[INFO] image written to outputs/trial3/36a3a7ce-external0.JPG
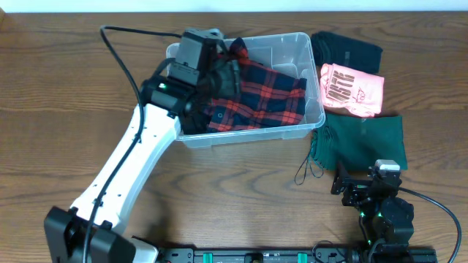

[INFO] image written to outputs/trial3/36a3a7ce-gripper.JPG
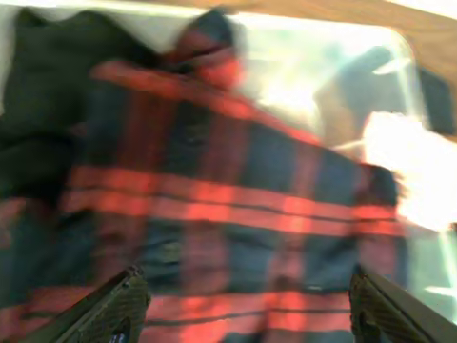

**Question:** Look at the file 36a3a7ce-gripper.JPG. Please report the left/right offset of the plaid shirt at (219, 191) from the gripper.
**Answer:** 1.4 cm to the left

